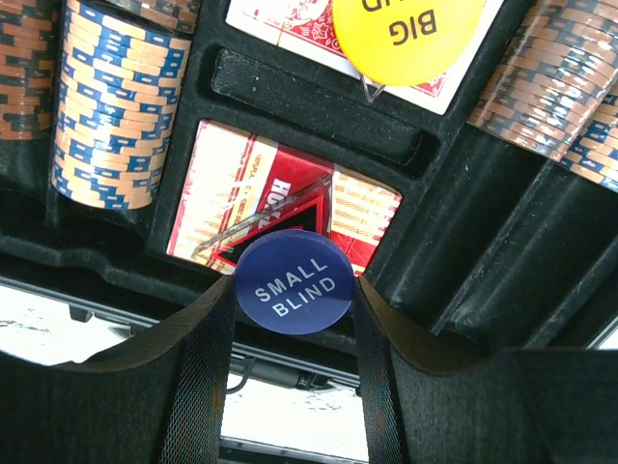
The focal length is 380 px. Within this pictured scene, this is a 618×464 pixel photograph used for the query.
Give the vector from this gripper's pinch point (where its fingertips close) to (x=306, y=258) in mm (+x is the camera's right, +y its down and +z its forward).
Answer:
(5, -11, -7)

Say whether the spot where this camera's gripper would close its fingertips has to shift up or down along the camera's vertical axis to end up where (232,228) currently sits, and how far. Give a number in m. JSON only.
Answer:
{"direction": "up", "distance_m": 0.022}

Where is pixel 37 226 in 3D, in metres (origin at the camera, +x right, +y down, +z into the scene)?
(-0.122, -0.004, 0.166)

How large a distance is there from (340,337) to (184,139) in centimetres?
11.5

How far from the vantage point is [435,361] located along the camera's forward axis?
0.227 feet

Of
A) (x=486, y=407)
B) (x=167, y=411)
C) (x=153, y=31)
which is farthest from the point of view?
(x=153, y=31)

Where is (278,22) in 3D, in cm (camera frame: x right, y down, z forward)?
(-1.2, -7.7, 13.5)

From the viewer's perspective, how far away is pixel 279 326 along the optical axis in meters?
0.155

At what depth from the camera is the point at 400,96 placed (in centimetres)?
14.7

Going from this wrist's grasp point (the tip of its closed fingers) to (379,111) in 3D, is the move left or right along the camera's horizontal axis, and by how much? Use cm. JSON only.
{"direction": "right", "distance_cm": 3.5}

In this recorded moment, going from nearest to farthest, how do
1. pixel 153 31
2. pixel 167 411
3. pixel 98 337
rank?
1. pixel 167 411
2. pixel 153 31
3. pixel 98 337

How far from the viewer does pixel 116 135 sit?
133mm

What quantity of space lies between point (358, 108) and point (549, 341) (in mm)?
152

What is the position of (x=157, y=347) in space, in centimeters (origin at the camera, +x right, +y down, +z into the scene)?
(-3.3, 2.4, 8.1)

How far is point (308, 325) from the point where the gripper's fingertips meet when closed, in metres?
0.019

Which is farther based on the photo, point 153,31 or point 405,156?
point 405,156

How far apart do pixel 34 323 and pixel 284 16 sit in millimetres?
232

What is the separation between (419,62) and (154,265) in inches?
5.51

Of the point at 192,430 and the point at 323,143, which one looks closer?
the point at 192,430

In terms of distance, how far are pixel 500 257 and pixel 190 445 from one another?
177 millimetres

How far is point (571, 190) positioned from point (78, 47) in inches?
8.49

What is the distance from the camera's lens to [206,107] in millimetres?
150

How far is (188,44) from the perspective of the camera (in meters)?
0.135

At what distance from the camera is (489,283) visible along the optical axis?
210mm

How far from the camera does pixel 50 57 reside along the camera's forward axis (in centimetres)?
13.6

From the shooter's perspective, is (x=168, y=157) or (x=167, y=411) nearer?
(x=167, y=411)

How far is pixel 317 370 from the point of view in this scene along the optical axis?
7.15 inches
